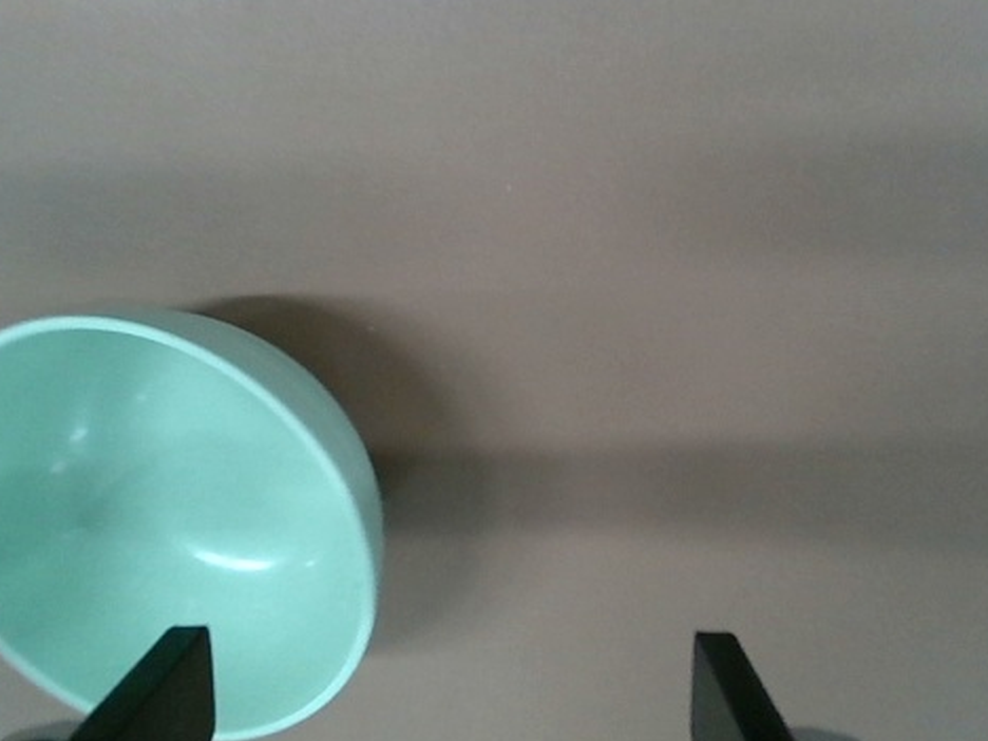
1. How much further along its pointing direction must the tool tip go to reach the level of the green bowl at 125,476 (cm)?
10.2 cm from the fingertips.
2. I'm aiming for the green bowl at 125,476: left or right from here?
That's left.
